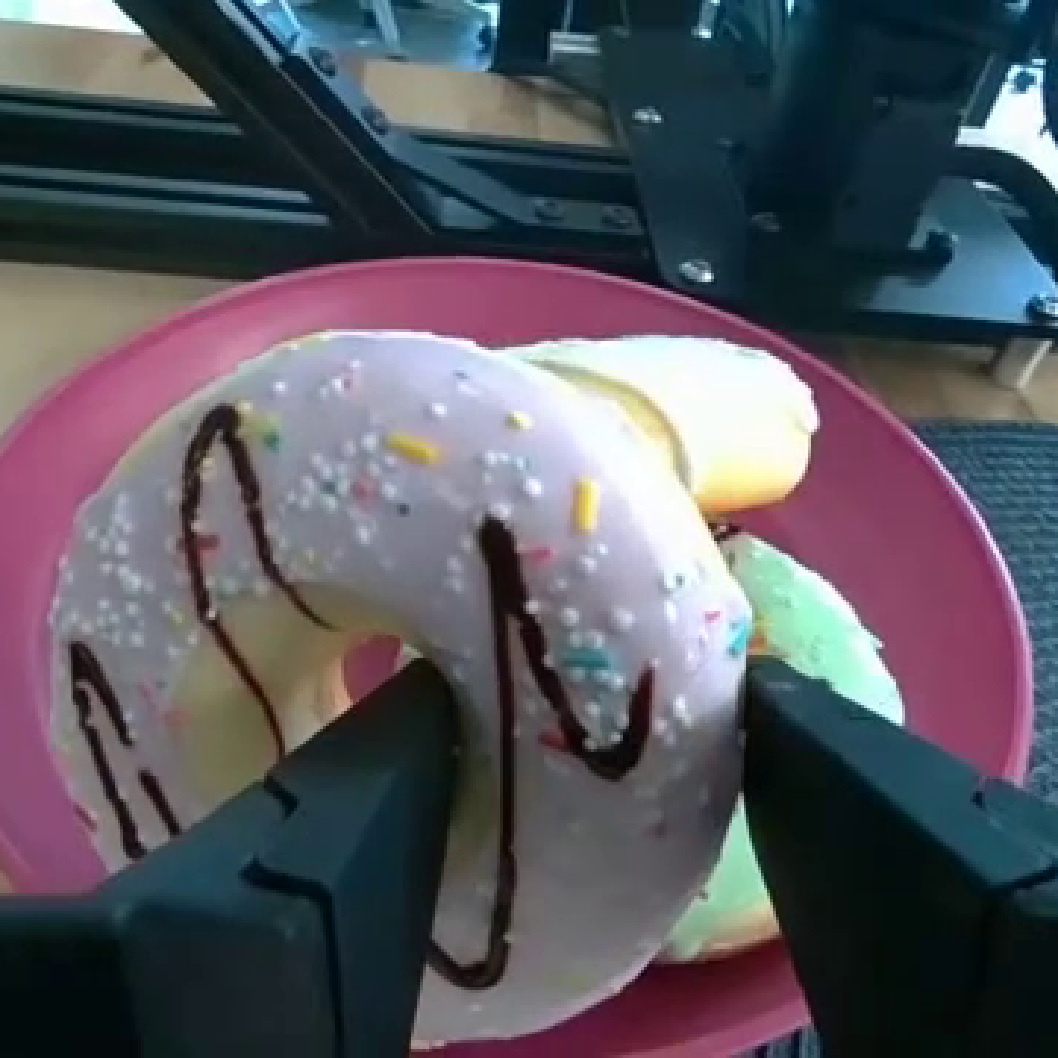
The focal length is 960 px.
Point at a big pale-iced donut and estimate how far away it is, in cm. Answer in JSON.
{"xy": [389, 489], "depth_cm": 9.4}
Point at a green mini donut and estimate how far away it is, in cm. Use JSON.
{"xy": [812, 633], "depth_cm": 16.3}
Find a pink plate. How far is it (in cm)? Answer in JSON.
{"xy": [880, 524], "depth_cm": 21.2}
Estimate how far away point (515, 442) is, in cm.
9.2
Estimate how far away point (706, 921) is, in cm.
13.4
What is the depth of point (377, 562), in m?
0.10
